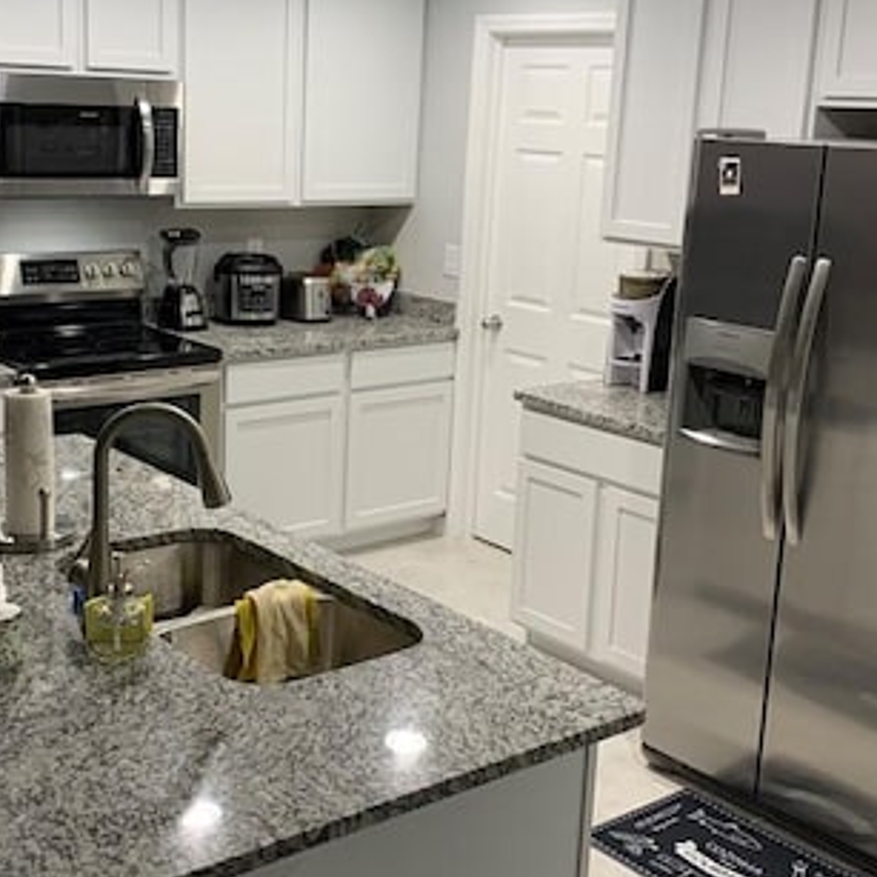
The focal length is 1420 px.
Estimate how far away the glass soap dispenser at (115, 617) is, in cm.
216.6
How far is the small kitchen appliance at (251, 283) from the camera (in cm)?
537.5
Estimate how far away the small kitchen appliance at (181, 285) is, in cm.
525.8
